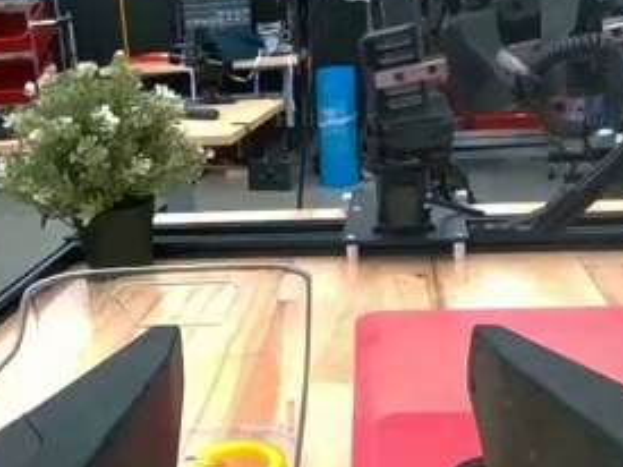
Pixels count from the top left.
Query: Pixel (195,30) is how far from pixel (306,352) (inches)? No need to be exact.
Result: 151 inches
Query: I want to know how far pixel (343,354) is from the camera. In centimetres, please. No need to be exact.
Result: 57 centimetres
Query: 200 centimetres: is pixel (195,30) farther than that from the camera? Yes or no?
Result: Yes
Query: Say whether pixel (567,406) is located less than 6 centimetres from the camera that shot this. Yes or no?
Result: No
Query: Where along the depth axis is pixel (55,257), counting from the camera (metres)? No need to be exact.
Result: 0.77 metres
